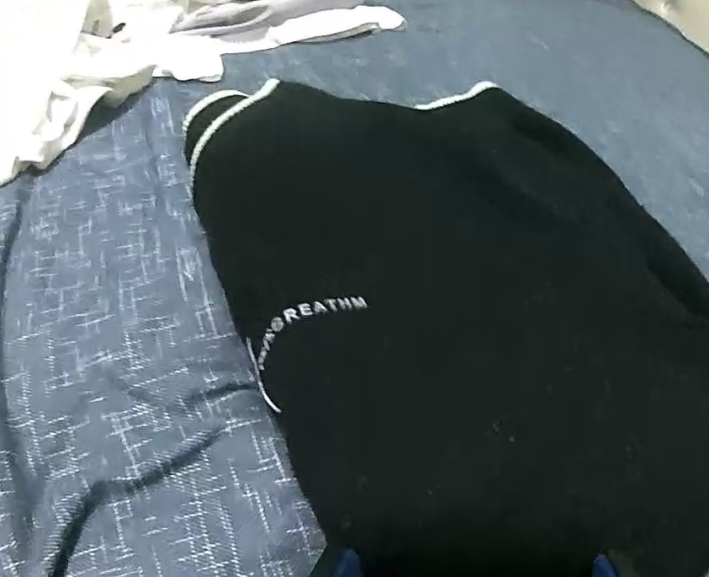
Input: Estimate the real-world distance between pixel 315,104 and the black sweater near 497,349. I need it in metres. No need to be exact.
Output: 0.16 m
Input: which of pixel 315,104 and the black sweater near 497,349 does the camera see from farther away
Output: pixel 315,104
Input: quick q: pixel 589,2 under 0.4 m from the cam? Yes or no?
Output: no
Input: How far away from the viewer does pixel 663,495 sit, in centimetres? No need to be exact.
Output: 14 cm
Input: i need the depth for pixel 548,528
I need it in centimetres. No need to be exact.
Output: 12 cm
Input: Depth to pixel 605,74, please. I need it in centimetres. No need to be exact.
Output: 53 cm
